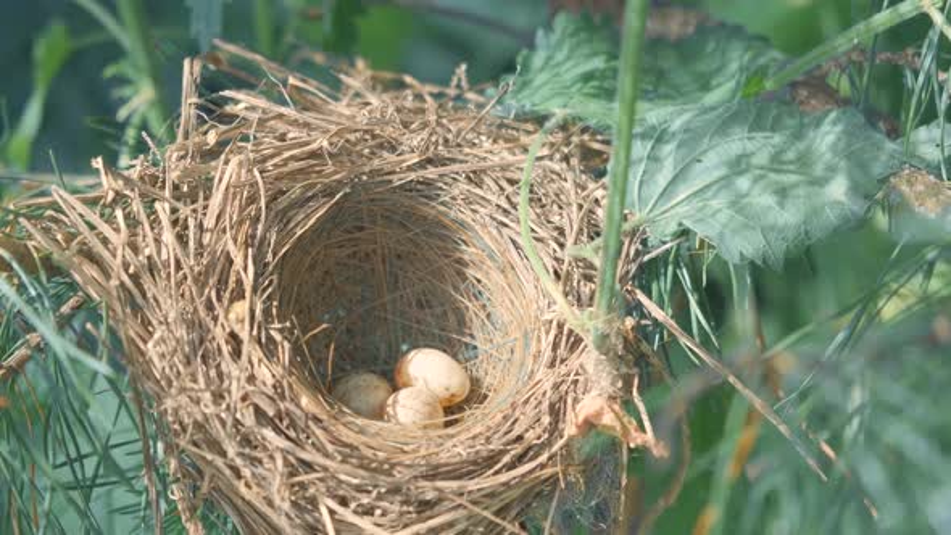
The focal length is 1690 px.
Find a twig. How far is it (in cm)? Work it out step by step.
Location: (730, 379)
Edges: (632, 289), (827, 477)
Apparent size = sqrt((827 - 632)^2 + (477 - 289)^2) = 271 px
Real size ≈ 5.9 cm
Depth = focal length * real size / apparent size = 1690 * 5.9 / 271 = 36.8 cm
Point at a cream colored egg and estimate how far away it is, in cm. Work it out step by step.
Location: (434, 374)
Edges: (400, 361), (468, 389)
Apparent size = sqrt((468 - 400)^2 + (389 - 361)^2) = 74 px
Real size ≈ 1.8 cm
Depth = focal length * real size / apparent size = 1690 * 1.8 / 74 = 41.1 cm
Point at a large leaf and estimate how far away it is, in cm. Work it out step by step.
Location: (664, 71)
Edges: (516, 78), (780, 58)
Apparent size = sqrt((780 - 516)^2 + (78 - 58)^2) = 265 px
Real size ≈ 6.7 cm
Depth = focal length * real size / apparent size = 1690 * 6.7 / 265 = 42.7 cm
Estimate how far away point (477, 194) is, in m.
0.408
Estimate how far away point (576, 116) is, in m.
0.409
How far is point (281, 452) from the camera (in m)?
0.349
